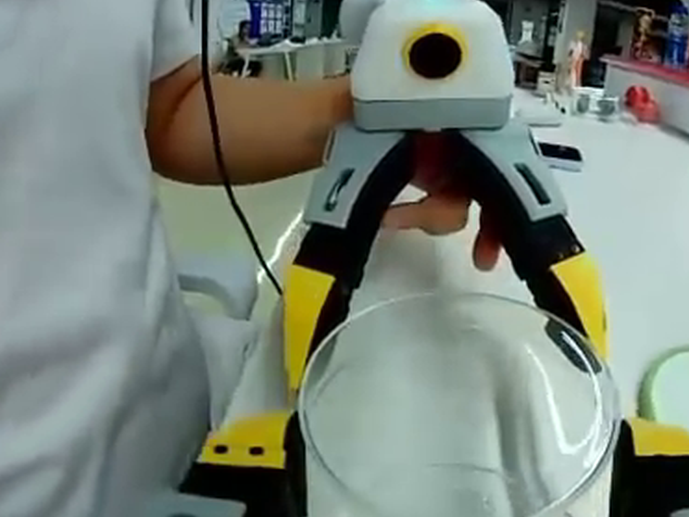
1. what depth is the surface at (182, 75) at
Maybe 306 millimeters.
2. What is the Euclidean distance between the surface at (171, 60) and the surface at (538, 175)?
309 millimeters
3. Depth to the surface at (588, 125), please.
That's 679 millimeters.
